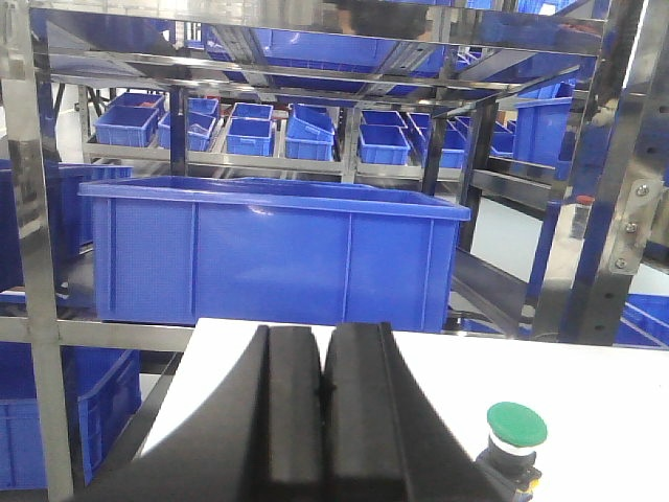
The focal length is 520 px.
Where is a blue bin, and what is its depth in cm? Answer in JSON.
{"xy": [272, 256], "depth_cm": 61.9}
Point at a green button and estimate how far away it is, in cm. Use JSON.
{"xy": [516, 427], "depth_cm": 33.9}
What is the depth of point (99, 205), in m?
0.614
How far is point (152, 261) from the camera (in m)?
0.618
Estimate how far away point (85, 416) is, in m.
0.855
